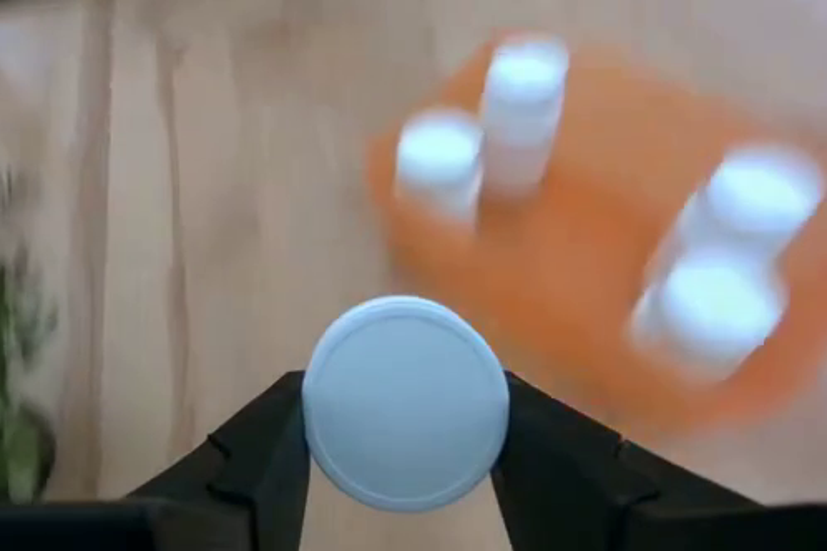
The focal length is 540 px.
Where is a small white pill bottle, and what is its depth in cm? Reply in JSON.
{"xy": [709, 312], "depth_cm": 19.7}
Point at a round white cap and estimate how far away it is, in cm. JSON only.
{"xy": [402, 384], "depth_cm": 9.4}
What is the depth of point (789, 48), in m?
0.336
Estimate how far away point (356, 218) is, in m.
0.312
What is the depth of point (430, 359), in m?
0.094
